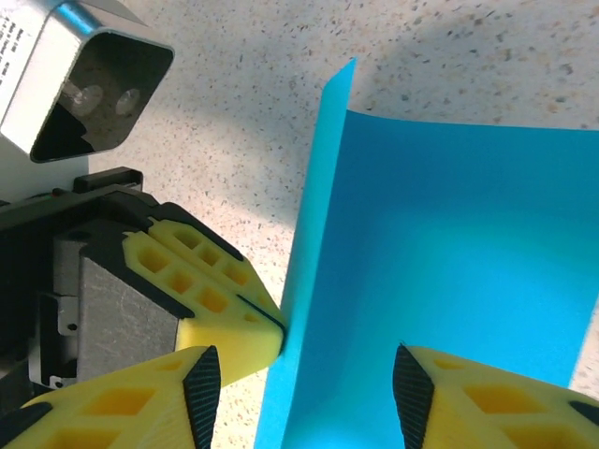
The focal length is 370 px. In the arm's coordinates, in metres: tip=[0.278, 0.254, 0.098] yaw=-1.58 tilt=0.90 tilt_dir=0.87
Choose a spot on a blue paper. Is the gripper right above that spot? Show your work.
Blue paper: pixel (445, 238)
Spot straight below the gripper: (450, 317)
Offset right in the picture ≈ 0.000 m
Offset up in the picture ≈ 0.034 m
Picture right, in the arm's axes = (cos(yaw), sin(yaw)) = (cos(-1.58), sin(-1.58)) = (-0.009, -1.000)
Picture up, in the arm's axes = (-sin(yaw), cos(yaw)) = (1.000, -0.009)
Move = offset right × picture right + offset up × picture up = 0.000 × (-0.009, -1.000) + 0.034 × (1.000, -0.009) = (0.034, 0.000) m
Target = tip + move = (0.278, 0.254) + (0.034, 0.000) = (0.312, 0.254) m
Length of the move = √(0.034² + 0.000²) = 0.034 m
Lined up (within 0.02 m)? 0.034 ≥ 0.02, so no
